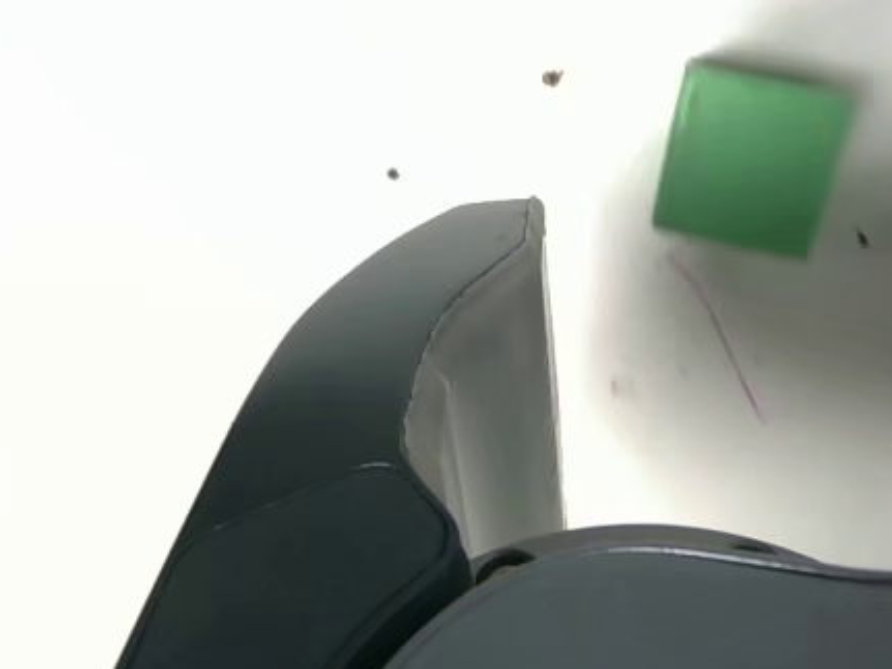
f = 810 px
Tell me if the green cube would slide into a 0.9 inches opening without touching the sides. Nope.
